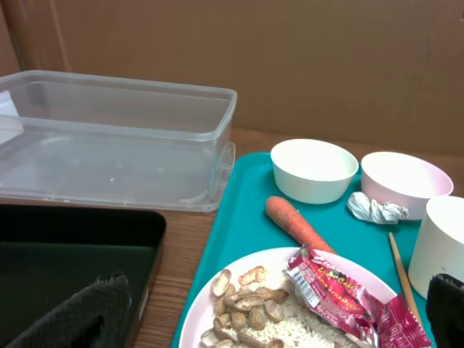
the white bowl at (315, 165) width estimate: 0.111 meters
